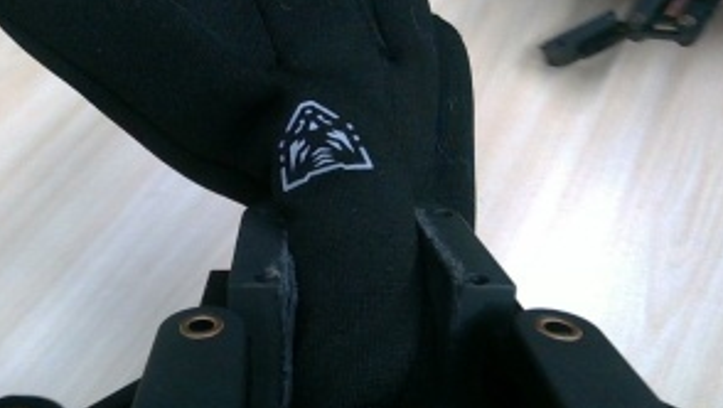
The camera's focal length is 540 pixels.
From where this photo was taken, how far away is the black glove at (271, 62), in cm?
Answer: 11.8 centimetres
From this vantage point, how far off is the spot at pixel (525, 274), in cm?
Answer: 27.6 centimetres
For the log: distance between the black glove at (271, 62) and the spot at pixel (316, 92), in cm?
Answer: 1.6 centimetres
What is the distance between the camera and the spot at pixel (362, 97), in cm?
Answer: 11.1 centimetres
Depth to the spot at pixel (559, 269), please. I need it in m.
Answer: 0.280 metres
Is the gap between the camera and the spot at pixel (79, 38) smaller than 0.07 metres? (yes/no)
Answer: no
